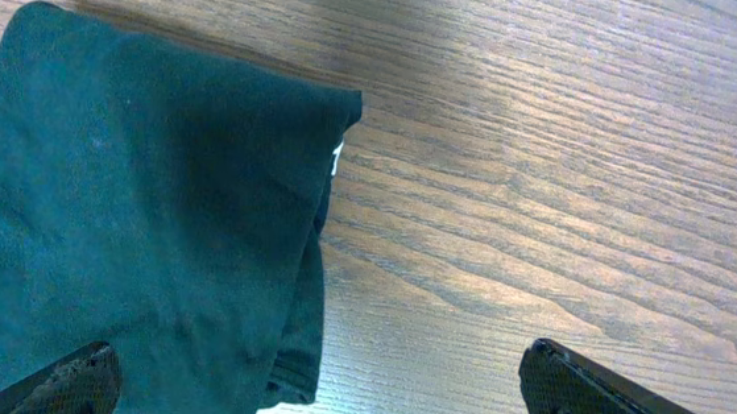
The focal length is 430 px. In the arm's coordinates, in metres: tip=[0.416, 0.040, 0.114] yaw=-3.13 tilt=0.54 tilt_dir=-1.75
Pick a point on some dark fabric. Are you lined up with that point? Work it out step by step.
Dark fabric: pixel (141, 219)
Where the gripper would land: (294, 301)
Offset right in the image ≈ -0.066 m
Offset up in the image ≈ 0.036 m
Image right, in the arm's axes = (cos(yaw), sin(yaw)) = (cos(-3.13), sin(-3.13)) = (-1.000, -0.012)
Image up, in the arm's axes = (-sin(yaw), cos(yaw)) = (0.012, -1.000)
Move = offset right × image right + offset up × image up = -0.066 × (-1.000, -0.012) + 0.036 × (0.012, -1.000) = (0.066, -0.035) m
New position = tip + move = (0.416, 0.040) + (0.066, -0.035) = (0.482, 0.005) m
Length of the move = √(0.066² + (-0.035)²) = 0.075 m
Lined up (within 0.02 m)? 0.075 ≥ 0.02, so no
